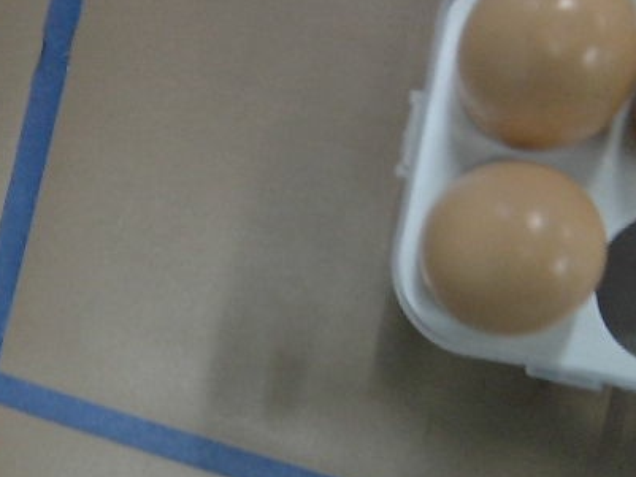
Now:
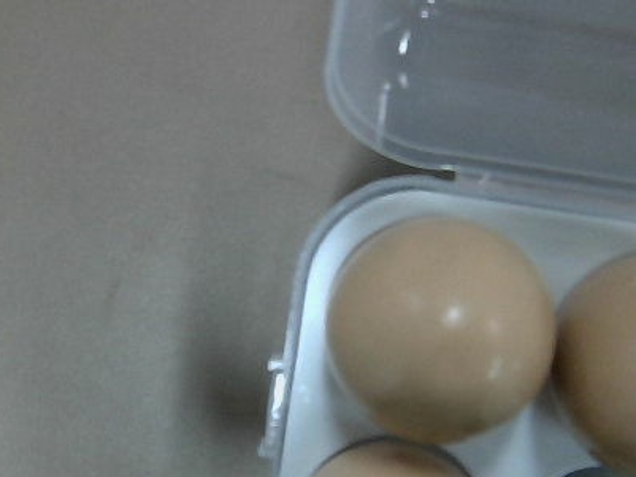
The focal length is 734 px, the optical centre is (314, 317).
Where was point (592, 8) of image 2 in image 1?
out of view
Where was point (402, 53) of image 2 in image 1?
out of view
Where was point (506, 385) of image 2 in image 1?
[609, 73]
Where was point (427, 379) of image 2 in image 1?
[547, 61]
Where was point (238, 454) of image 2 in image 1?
[343, 216]
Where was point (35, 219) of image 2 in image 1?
out of view
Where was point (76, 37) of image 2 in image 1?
out of view
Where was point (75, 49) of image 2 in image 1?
out of view
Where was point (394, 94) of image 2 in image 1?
out of view
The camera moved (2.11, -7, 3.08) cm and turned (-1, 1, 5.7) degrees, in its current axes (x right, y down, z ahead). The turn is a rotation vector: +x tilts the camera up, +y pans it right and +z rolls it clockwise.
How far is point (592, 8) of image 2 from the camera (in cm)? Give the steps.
Match in image 1: out of view, so can't triangulate
Depth ≈ 17.1 cm
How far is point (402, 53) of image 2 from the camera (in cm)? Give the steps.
Match in image 1: out of view, so can't triangulate
Depth ≈ 17.4 cm
